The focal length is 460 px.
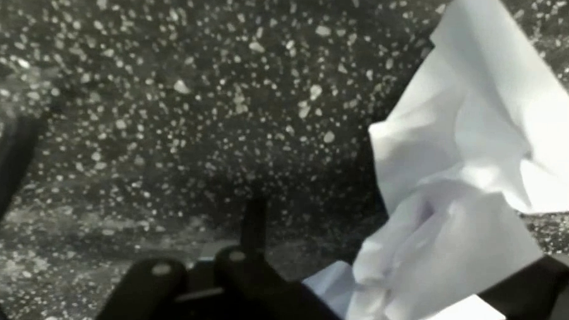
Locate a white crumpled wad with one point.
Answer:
(476,145)

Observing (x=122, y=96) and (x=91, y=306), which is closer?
(x=122, y=96)

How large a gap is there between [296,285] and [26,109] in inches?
3.69

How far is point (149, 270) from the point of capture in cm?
11.1

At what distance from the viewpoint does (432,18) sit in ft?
0.416

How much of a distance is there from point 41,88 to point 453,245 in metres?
0.121

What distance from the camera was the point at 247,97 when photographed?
0.136 meters

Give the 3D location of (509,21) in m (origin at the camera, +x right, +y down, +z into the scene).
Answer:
(0.059, -0.036, 0.122)

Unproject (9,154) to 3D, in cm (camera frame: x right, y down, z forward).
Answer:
(-8.4, -0.2, 14.0)

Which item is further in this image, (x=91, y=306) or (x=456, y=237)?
(x=91, y=306)

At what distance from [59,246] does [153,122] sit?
64mm

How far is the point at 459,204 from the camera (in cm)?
12.6

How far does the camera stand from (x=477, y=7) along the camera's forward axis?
122 mm

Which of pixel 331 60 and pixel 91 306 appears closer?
pixel 331 60

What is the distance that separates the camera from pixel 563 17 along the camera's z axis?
0.425 feet

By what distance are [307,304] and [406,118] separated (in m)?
0.068

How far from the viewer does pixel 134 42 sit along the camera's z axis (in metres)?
0.124

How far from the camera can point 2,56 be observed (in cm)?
12.4
